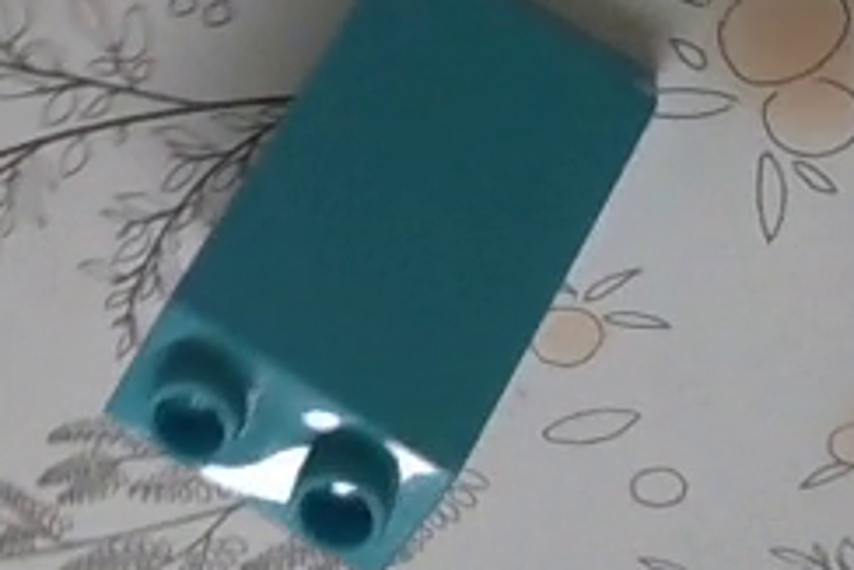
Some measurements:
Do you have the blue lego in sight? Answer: yes
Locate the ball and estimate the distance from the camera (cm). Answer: not in frame
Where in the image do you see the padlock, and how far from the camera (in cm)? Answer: no padlock in view
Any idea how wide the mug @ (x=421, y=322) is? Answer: not in frame
